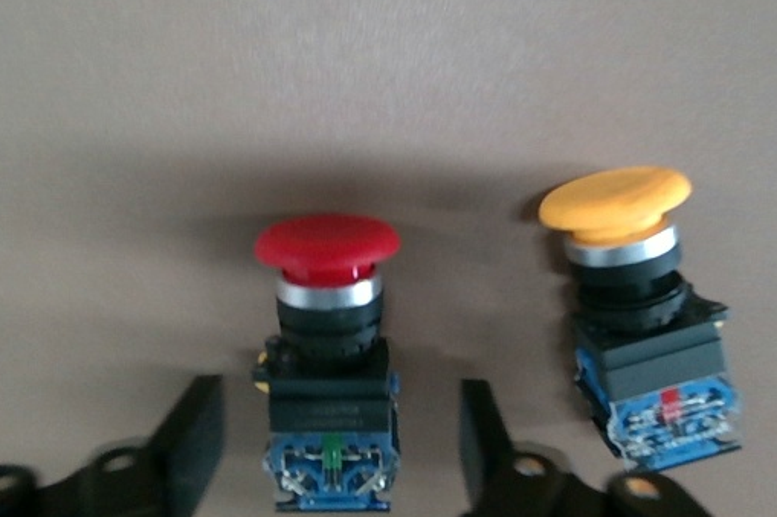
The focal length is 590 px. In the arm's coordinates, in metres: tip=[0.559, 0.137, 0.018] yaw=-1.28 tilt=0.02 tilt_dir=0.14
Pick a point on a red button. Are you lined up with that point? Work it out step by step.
Red button: at (327, 250)
Spot straight below the gripper: (344, 407)
Error right in the picture ≈ -0.003 m
Error up in the picture ≈ 0.046 m
Picture right, in the arm's axes = (cos(yaw), sin(yaw)) = (cos(-1.28), sin(-1.28)) = (0.287, -0.958)
Picture up, in the arm's axes = (-sin(yaw), cos(yaw)) = (0.958, 0.287)
Move = error right × picture right + error up × picture up = -0.003 × (0.287, -0.958) + 0.046 × (0.958, 0.287) = (0.043, 0.016) m
Goal = tip + move = (0.559, 0.137) + (0.043, 0.016) = (0.602, 0.153) m
Distance to move = √(0.043² + 0.016²) = 0.046 m
Lined up (within 0.02 m)? 0.046 ≥ 0.02, so no
